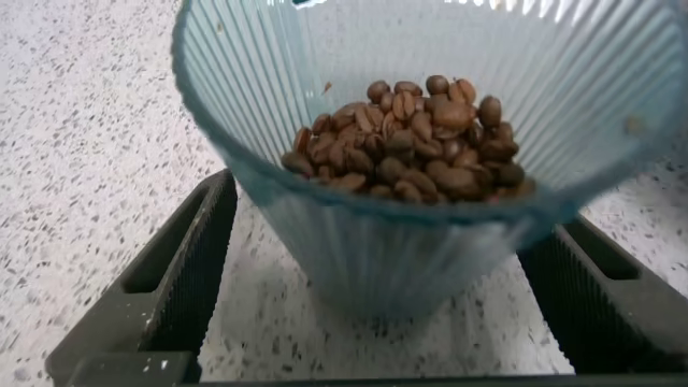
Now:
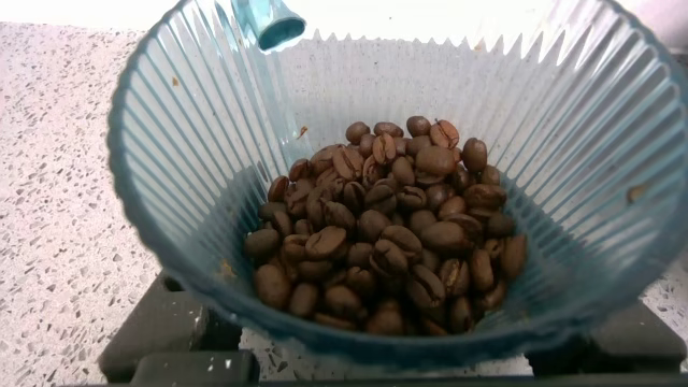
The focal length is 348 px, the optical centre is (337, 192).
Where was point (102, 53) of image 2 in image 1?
[121, 8]
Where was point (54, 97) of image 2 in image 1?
[78, 49]
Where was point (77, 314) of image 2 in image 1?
[121, 240]
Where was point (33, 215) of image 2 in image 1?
[71, 156]
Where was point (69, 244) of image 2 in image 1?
[107, 181]
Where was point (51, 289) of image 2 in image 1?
[95, 219]
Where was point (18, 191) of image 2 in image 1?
[55, 135]
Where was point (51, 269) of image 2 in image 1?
[93, 202]
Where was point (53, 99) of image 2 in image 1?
[78, 51]
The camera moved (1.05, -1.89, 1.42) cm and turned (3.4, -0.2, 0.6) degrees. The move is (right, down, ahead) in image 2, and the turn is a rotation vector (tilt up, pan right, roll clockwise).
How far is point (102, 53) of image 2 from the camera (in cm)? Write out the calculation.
In image 1: (121, 8)
Lens distortion: small
Corrected for the turn = (121, 8) rotated by (-3.4, 0.2, -0.6) degrees = (127, 36)
Shift in x = 127 - 102 = 25 px
Pixels from centre = 127 - 337 = -210 px
Depth = (focal length * move right - pixels from centre * move ahead) / shift = (348 * 1.05 - (-210) * 1.42) / 25 = (365.4 - (-298.2)) / 25 = 663.6 / 25 = 26.5 cm
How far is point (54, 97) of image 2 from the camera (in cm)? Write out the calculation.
In image 1: (78, 49)
Lens distortion: small
Corrected for the turn = (78, 49) rotated by (-3.4, 0.2, -0.6) degrees = (84, 76)
Shift in x = 84 - 54 = 30 px
Pixels from centre = 84 - 337 = -253 px
Depth = (focal length * move right - pixels from centre * move ahead) / shift = (348 * 1.05 - (-253) * 1.42) / 30 = (365.4 - (-359.26)) / 30 = 724.66 / 30 = 24.2 cm
